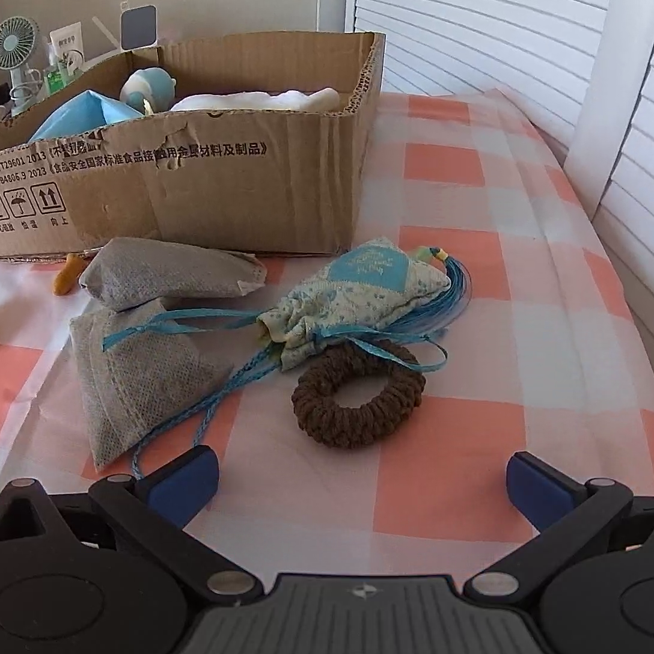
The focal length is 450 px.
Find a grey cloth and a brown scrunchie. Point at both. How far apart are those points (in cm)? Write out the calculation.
Grey cloth: at (130, 272), depth ≈ 16.3 cm
Brown scrunchie: at (330, 424), depth ≈ 14.5 cm
Difference in the image plane ≈ 10.1 cm
Depth difference = 16.3 − 14.5 = 1.8 cm
Total distance = √(difference in the image plane² + depth difference²) = √(10.1² + 1.8²) = 10.3 cm
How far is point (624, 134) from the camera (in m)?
0.26
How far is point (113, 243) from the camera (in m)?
0.17
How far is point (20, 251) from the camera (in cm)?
20.7
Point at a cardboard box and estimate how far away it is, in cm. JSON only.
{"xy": [223, 180], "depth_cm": 17.9}
